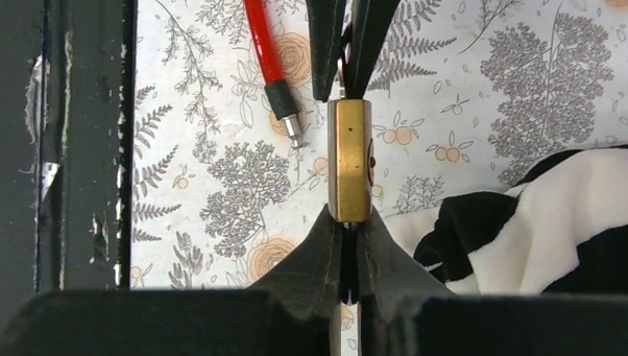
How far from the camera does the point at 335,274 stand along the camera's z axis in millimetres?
90

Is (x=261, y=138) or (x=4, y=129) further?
(x=4, y=129)

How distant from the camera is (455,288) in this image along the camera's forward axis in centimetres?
25.6

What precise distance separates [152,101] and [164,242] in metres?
0.103

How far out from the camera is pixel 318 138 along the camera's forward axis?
12.62 inches

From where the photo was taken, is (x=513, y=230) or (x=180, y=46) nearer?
(x=513, y=230)

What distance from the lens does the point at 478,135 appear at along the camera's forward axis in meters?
0.304

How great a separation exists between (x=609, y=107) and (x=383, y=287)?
294 millimetres

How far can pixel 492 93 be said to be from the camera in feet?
0.993

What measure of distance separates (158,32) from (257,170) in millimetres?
126

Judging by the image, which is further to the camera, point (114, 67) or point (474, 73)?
point (114, 67)

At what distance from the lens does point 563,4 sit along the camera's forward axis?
11.62 inches

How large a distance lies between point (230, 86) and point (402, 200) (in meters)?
0.148

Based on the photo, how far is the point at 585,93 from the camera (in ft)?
0.963

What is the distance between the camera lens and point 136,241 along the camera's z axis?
34.0 cm

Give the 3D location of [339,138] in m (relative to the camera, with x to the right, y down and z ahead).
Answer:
(0.007, -0.010, 0.115)

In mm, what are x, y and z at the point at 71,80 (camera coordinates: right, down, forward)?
(-179, -72, 346)

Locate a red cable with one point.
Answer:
[256,7]
